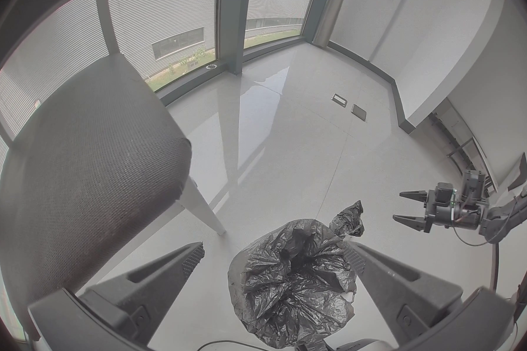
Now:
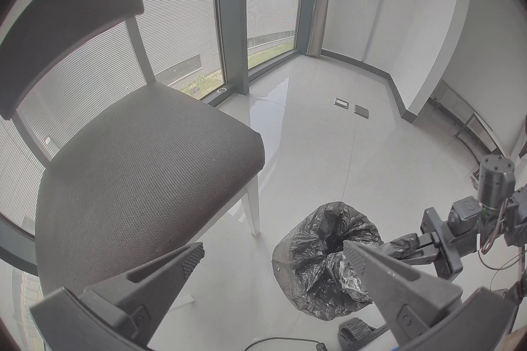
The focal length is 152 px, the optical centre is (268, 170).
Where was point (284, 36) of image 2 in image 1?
[294, 22]
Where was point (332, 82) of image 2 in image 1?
[333, 76]
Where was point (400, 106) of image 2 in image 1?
[400, 115]
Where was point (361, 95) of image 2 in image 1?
[361, 95]
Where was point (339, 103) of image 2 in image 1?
[337, 99]
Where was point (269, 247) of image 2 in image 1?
[233, 248]
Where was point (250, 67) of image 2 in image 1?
[246, 47]
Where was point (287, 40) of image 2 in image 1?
[296, 27]
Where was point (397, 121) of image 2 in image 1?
[394, 129]
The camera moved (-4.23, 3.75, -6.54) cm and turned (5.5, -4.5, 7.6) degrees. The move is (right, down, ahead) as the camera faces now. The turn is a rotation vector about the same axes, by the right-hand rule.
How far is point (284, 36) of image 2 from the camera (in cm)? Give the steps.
In image 1: (294, 22)
Lens distortion: too large to triangulate
Depth: about 142.9 cm
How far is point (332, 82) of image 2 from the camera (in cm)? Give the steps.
In image 1: (333, 76)
Lens distortion: too large to triangulate
Depth: about 129.2 cm
